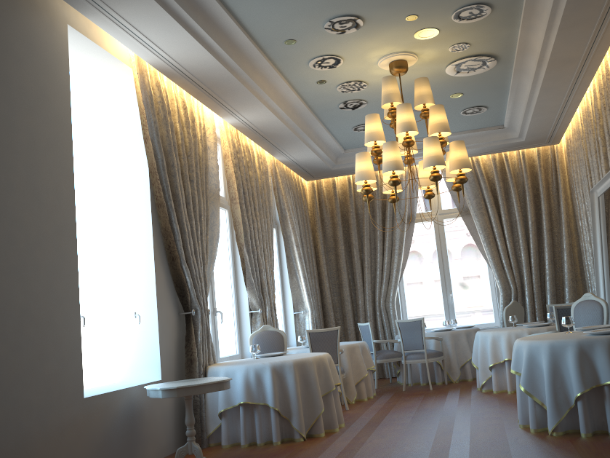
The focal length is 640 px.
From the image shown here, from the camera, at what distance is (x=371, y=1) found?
6.47m

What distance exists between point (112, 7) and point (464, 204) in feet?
28.0

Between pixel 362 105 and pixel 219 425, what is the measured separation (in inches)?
199

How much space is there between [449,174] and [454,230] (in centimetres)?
1155

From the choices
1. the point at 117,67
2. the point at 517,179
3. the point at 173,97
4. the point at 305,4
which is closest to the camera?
the point at 305,4

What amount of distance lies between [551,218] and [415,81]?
562cm

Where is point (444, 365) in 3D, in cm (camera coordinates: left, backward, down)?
(-224, -1030, 220)

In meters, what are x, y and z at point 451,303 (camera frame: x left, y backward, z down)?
(-2.88, -12.57, 1.45)

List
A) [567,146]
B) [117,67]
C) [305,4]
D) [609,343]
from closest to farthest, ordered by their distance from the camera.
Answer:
1. [609,343]
2. [305,4]
3. [117,67]
4. [567,146]

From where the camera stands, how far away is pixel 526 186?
12.1 m

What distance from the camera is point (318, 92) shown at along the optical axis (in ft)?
29.2

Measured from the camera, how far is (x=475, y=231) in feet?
40.7

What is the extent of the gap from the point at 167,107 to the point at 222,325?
359cm

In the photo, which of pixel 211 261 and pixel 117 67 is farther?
pixel 211 261

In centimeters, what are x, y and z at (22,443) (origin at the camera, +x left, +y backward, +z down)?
(200, -464, 152)

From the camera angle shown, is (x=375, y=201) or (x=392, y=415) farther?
(x=375, y=201)

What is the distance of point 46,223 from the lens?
521 centimetres

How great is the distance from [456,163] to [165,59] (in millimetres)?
3427

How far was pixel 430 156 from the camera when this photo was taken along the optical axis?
281 inches

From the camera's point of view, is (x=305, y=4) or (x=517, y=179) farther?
(x=517, y=179)

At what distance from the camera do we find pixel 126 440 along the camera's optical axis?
5.92 meters

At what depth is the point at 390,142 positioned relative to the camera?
7238 mm

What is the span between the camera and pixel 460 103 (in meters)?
9.93
